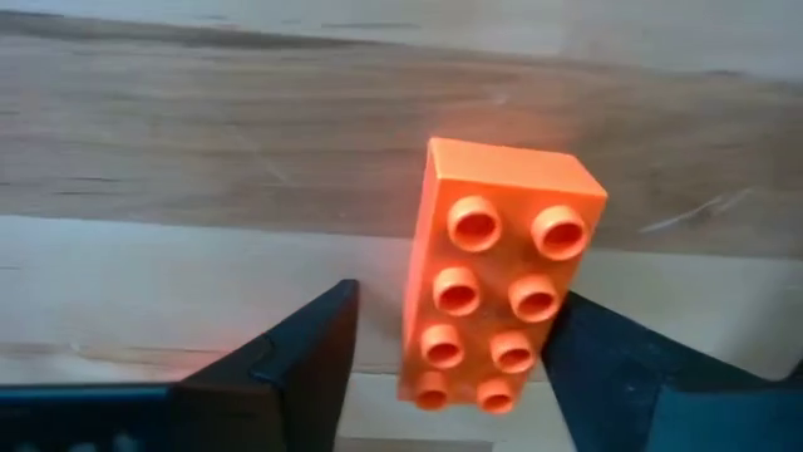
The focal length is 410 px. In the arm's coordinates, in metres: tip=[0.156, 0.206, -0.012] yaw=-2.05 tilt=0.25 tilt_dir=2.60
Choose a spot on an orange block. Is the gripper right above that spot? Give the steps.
Orange block: pixel (511, 206)
Spot straight below the gripper: (448, 296)
Error right in the picture ~ 0.007 m
Error up in the picture ~ 0.041 m
Picture right, in the arm's axes = (cos(yaw), sin(yaw)) = (cos(-2.05), sin(-2.05)) = (-0.461, -0.887)
Picture up, in the arm's axes = (-sin(yaw), cos(yaw)) = (0.887, -0.461)
Move = error right * picture right + error up * picture up = 0.007 * (-0.461, -0.887) + 0.041 * (0.887, -0.461) = (0.033, -0.025) m
Goal = tip + move = (0.156, 0.206) + (0.033, -0.025) = (0.189, 0.181) m
Distance to move = sqrt(0.033**2 + (-0.025)**2) = 0.041 m
Lined up (within 0.02 m)? 0.041 >= 0.02, so no
